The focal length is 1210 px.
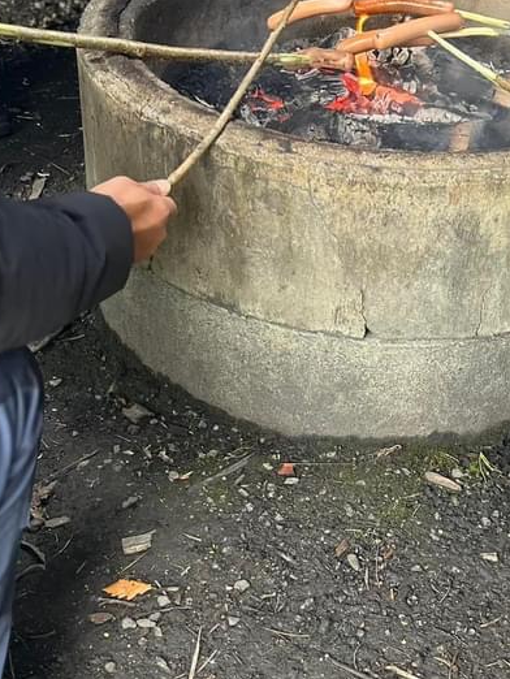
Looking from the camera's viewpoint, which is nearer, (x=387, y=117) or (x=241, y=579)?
(x=241, y=579)

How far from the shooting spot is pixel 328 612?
2790 millimetres

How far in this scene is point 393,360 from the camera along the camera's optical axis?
3.02 metres

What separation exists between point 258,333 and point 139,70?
71 cm

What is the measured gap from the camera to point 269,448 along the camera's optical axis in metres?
3.23

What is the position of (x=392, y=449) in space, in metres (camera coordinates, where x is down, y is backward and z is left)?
(0.29, -3.19, -0.36)

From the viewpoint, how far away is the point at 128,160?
3.07 meters

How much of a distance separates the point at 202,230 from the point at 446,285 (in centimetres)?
60

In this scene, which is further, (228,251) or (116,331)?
(116,331)

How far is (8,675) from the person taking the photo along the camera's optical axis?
262cm

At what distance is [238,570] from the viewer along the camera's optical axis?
2894 mm

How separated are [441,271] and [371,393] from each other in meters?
0.41

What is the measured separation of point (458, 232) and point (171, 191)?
0.66 metres

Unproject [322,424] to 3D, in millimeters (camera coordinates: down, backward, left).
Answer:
(225, -3176, -176)

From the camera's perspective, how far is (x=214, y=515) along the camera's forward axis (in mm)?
3044

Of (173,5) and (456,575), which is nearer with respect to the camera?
(456,575)

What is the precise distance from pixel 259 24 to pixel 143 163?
1.13 m

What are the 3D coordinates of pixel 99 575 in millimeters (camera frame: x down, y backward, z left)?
(559, -2882, 365)

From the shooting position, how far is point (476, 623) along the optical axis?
276 cm

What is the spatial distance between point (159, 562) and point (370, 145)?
1305mm

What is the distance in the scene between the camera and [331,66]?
136 inches
